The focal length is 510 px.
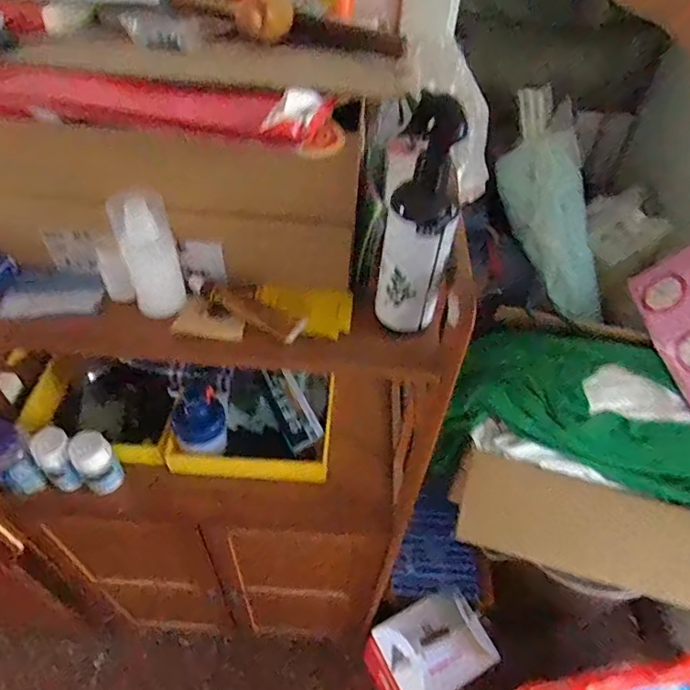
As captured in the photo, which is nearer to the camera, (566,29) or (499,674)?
(566,29)

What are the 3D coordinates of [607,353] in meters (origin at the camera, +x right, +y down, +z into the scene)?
(0.496, 0.016, 0.967)

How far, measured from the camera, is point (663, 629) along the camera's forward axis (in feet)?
3.543

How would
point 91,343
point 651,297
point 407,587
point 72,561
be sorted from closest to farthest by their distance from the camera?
1. point 91,343
2. point 72,561
3. point 651,297
4. point 407,587

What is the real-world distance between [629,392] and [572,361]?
0.113 metres

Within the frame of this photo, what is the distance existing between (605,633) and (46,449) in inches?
48.67

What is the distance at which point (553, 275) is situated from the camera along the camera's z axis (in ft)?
3.797

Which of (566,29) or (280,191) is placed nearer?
(280,191)

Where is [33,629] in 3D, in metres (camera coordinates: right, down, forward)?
(-0.797, 0.727, 1.307)

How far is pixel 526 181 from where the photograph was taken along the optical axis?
3.992ft

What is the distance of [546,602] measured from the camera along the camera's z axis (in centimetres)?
123.8

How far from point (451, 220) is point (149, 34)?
269 millimetres

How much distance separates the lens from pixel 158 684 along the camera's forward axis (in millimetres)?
1245

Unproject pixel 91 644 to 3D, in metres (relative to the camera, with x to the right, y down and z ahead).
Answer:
(-0.626, 0.739, 1.259)

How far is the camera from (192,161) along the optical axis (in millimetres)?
444

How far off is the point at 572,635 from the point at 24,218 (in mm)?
1381

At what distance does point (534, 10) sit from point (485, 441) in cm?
96.5

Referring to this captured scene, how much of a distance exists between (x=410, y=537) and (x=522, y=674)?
1.510 ft

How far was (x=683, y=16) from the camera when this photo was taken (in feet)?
1.553

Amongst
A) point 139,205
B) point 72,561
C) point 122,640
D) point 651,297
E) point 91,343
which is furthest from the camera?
point 122,640

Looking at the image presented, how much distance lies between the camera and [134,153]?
1.427 ft

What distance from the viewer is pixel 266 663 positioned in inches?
49.73
